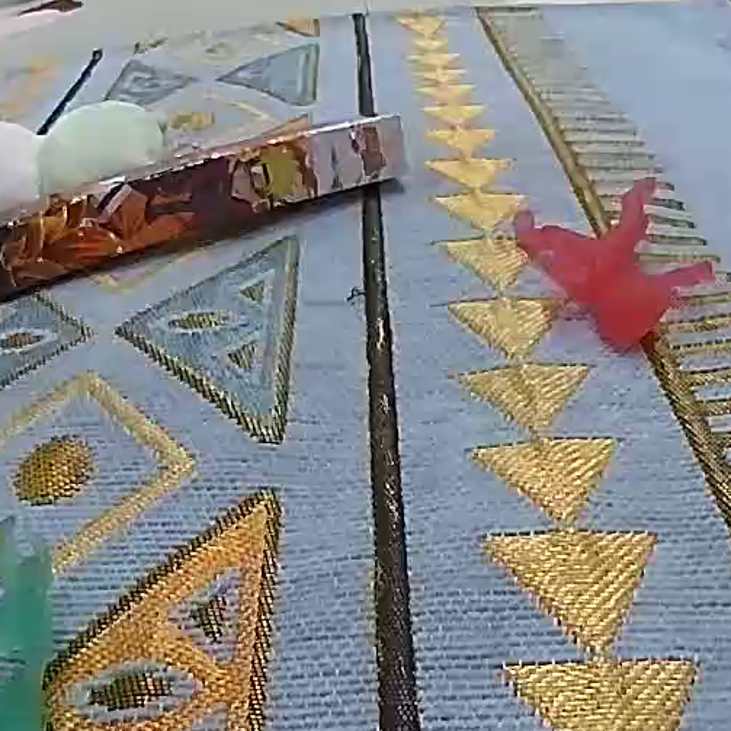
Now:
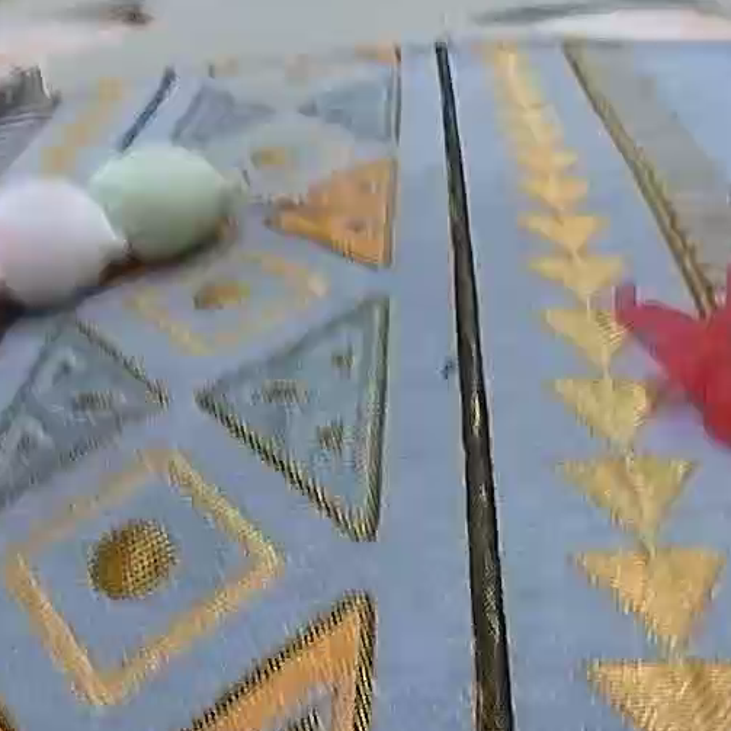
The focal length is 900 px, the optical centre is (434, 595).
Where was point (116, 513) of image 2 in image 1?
[40, 432]
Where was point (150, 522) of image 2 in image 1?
[71, 437]
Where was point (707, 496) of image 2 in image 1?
[599, 393]
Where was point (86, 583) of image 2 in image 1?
[11, 493]
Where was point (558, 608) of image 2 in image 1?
[454, 491]
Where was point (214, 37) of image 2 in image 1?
[140, 17]
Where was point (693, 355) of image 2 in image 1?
[587, 270]
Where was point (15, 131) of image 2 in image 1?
out of view
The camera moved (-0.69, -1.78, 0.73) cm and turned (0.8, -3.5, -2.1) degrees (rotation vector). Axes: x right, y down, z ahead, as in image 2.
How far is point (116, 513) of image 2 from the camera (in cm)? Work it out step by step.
Same point in image 1: (40, 432)
Lens distortion: too large to triangulate
Estimated depth ≈ 16.8 cm
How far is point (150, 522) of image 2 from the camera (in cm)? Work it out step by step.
Same point in image 1: (71, 437)
Lens distortion: too large to triangulate
Estimated depth ≈ 16.5 cm
